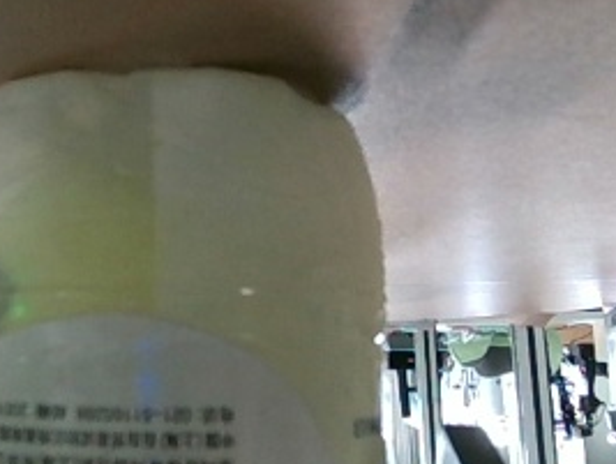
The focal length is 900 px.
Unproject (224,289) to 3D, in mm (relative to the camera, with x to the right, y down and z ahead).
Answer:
(-11, 7, 113)

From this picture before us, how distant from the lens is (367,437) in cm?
12.6

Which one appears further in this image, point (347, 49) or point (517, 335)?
point (517, 335)

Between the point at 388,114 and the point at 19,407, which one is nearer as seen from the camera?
the point at 19,407

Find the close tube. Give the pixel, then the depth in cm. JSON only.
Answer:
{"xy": [153, 384], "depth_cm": 10.9}

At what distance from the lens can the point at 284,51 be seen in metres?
0.12

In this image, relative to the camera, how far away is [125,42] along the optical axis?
11.2 centimetres

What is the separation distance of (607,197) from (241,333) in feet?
0.57

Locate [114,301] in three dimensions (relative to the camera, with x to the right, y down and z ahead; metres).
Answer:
(-0.024, 0.008, 0.110)

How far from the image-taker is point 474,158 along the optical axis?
0.20m

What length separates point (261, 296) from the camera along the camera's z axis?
0.377 ft

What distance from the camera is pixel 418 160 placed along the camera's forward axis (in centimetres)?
19.5

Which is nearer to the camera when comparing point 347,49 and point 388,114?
point 347,49

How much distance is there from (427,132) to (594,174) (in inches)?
2.64

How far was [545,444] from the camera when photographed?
1.36 metres

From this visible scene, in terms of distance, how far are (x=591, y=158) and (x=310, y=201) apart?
0.10 metres

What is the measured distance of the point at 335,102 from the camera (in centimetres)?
14.6

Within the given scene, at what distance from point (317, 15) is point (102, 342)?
0.05 meters
